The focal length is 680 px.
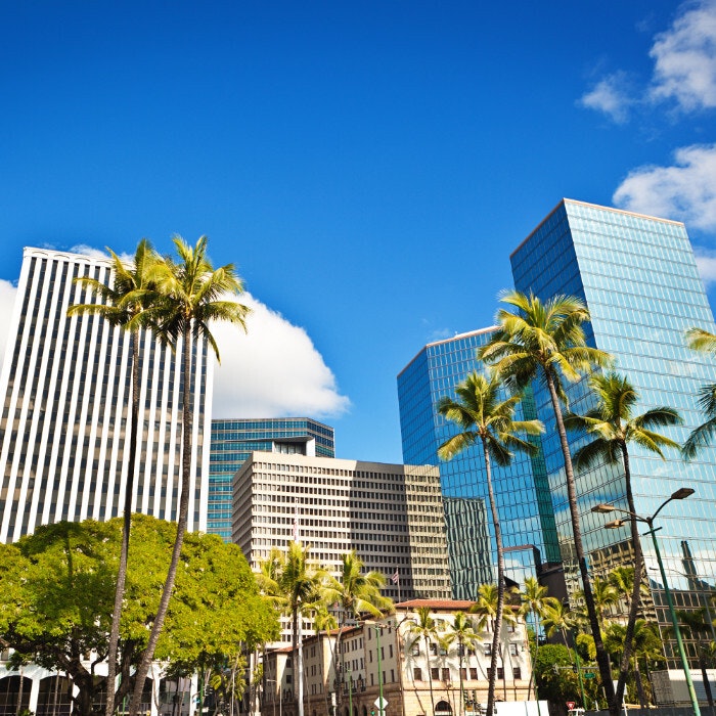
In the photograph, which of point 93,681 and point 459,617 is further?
point 459,617

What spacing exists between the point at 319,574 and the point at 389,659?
2103 cm

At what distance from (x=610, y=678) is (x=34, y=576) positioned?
30791 mm

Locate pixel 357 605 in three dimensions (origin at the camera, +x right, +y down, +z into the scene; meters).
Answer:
(-0.05, 22.78, 62.34)

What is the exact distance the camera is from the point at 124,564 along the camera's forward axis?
3081 centimetres

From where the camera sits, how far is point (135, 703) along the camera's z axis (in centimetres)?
2667

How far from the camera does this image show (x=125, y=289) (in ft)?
108

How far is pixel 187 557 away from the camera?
47.2m

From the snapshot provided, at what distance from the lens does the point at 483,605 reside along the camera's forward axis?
71.9 meters

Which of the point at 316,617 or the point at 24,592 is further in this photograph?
the point at 316,617

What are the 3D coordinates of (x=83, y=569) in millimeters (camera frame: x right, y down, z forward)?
(-16492, 12683, 40594)

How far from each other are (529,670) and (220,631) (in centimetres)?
4891

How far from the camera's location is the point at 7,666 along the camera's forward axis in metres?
39.2

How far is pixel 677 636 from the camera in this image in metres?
25.9

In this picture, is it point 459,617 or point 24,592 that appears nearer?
point 24,592

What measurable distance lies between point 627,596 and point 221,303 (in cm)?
6759

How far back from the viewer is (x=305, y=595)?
59125mm

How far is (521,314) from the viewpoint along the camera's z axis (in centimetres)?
3625

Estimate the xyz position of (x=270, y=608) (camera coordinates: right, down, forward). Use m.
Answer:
(-6.23, 17.83, 48.19)

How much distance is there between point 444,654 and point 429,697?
15.3 feet

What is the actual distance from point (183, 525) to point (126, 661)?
15150mm

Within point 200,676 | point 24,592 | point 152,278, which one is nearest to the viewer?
point 152,278

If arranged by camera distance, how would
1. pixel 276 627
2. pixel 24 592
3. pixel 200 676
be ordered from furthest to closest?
pixel 200 676, pixel 276 627, pixel 24 592
